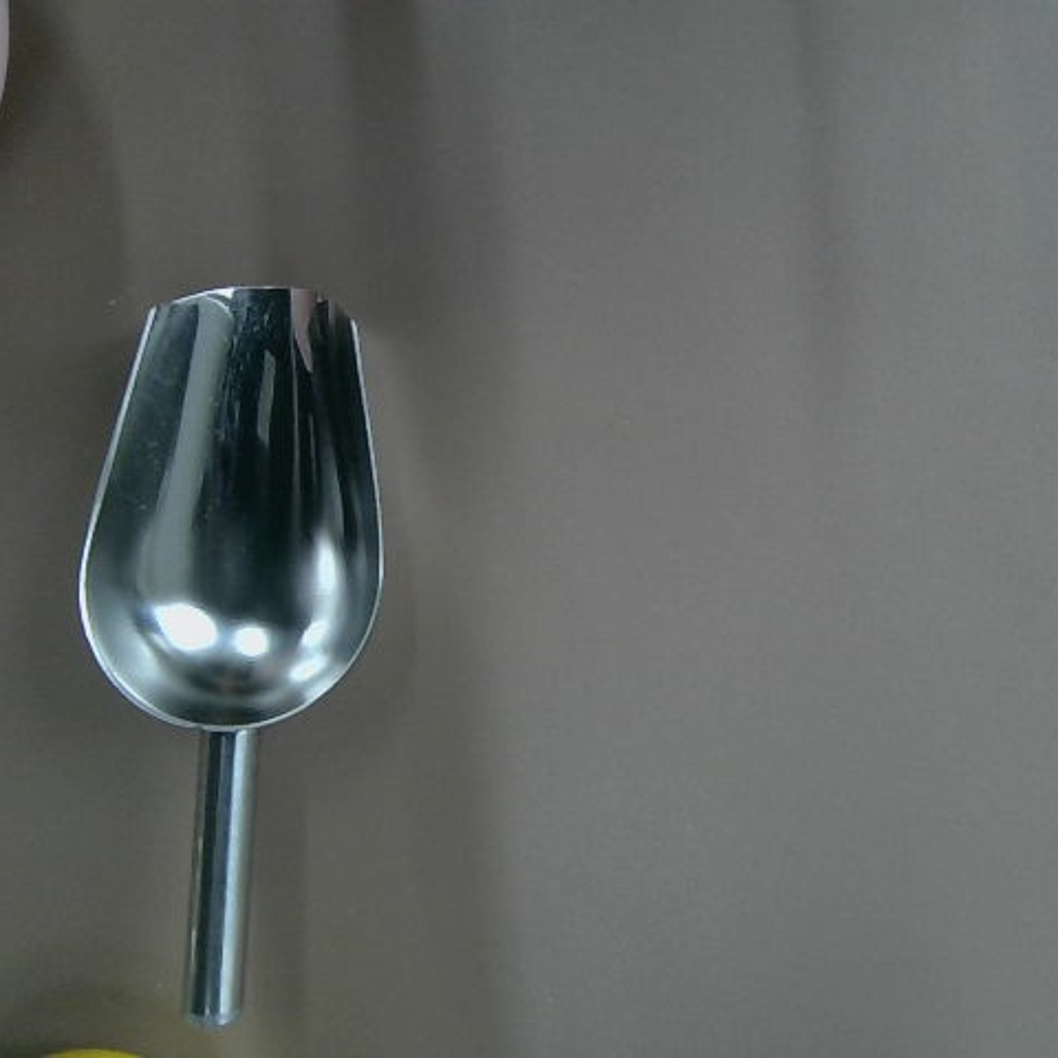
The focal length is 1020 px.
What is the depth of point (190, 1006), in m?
0.325
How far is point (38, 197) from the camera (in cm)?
35.4
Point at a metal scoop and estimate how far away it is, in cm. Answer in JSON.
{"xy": [230, 567], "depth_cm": 33.4}
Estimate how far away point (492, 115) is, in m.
0.345
